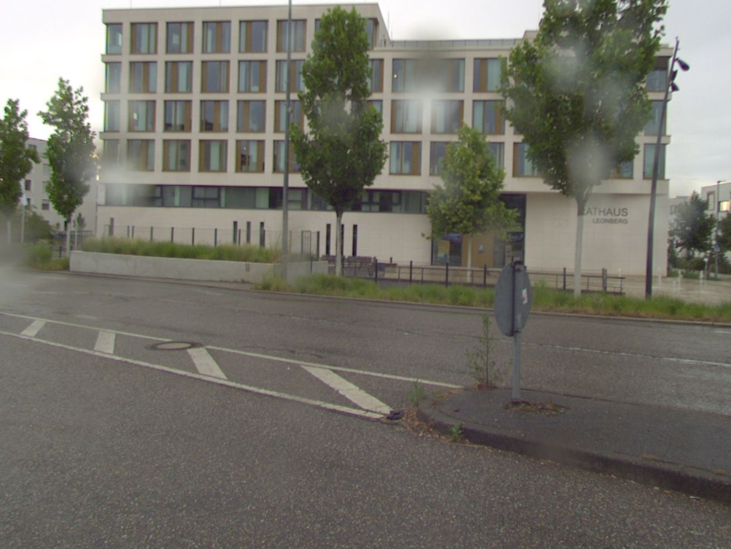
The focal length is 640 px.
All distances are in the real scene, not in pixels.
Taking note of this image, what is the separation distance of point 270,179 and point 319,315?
4143cm

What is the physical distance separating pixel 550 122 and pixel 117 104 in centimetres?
4924

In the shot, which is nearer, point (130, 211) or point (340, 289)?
point (340, 289)

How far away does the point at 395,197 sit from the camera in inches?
2106

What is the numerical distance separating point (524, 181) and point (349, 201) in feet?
112

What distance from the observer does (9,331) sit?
33.7 ft

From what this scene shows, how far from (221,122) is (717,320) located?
47.5 metres

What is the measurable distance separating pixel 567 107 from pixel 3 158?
81.8 ft

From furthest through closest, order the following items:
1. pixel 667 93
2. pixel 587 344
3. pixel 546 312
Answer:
pixel 667 93
pixel 546 312
pixel 587 344

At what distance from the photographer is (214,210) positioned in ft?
176

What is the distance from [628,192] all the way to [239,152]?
31241 millimetres

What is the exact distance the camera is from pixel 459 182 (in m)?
28.3

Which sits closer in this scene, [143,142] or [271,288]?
[271,288]

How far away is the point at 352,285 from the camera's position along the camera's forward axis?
17834mm

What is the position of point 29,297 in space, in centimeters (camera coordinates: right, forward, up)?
(-837, 1596, -54)

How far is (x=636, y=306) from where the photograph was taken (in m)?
13.0

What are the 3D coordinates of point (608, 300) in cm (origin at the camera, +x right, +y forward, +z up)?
(494, 1308, -51)

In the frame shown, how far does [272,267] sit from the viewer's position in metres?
18.8

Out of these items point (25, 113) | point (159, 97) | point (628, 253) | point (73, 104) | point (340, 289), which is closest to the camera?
point (340, 289)

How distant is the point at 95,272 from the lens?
23.4 meters

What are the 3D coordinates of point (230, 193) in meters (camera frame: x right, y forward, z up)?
(-11.39, 53.80, 6.68)

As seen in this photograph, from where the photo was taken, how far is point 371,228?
52957 millimetres

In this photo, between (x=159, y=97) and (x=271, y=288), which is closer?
(x=271, y=288)
